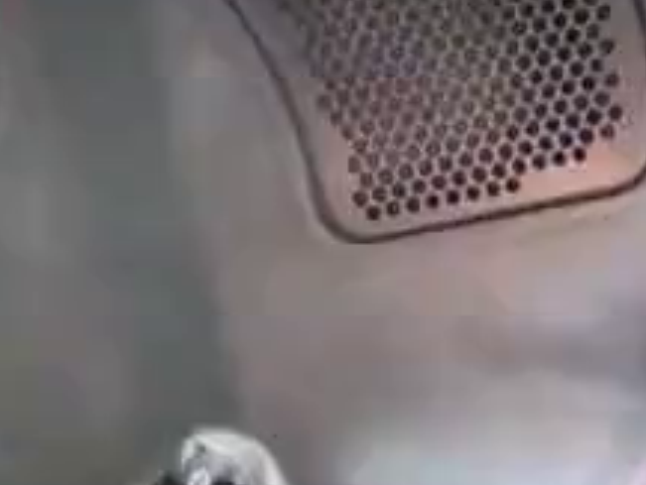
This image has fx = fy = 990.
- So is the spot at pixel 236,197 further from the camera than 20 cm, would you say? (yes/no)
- yes
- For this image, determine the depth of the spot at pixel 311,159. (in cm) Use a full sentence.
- The distance between the lens and the spot at pixel 311,159 is 46.1 cm.
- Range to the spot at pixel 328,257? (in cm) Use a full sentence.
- Seen from the camera, the spot at pixel 328,257 lies at a depth of 47.1 cm.
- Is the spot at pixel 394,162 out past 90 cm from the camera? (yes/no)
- no
